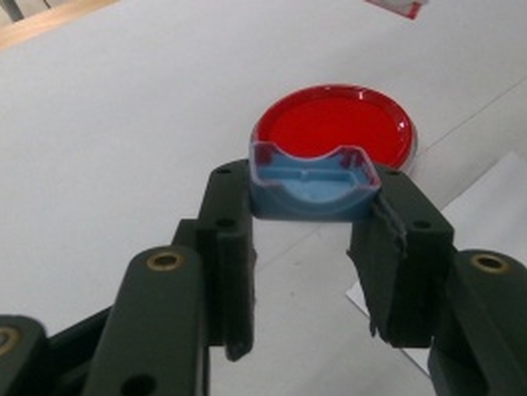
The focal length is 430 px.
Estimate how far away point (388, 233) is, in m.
0.091
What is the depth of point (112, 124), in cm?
25.6
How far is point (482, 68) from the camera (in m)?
0.254
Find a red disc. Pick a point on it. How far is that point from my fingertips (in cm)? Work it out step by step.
Where the fingertips would meet: at (293, 220), depth: about 10.8 cm
Red disc: at (329, 116), depth: about 22.0 cm
Forward = object depth - fingertip depth = 22.0 - 10.8 = 11.2 cm
Right of the fingertips: about 2.3 cm
Down from the fingertips: about -5.8 cm
Total distance = sqrt(forward^2 + right^2 + down^2) = sqrt(11.2^2 + 2.3^2 + (-5.8)^2) = 12.8 cm
